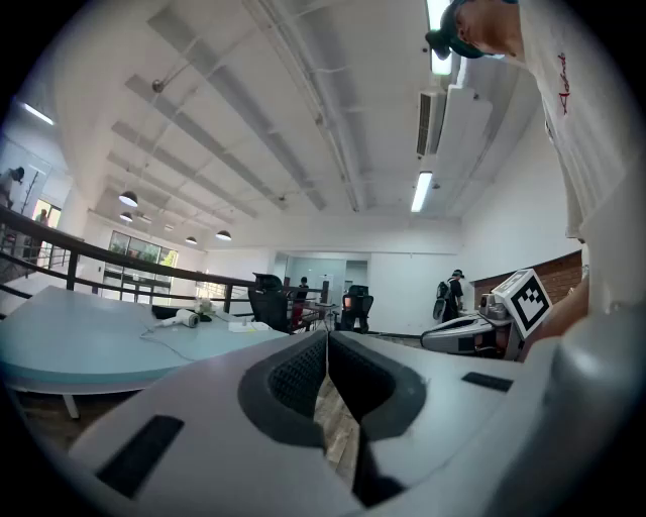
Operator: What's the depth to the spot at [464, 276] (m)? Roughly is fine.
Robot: 3.0
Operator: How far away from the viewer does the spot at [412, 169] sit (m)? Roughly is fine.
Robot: 2.6
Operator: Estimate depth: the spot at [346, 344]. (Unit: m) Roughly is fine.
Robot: 0.1
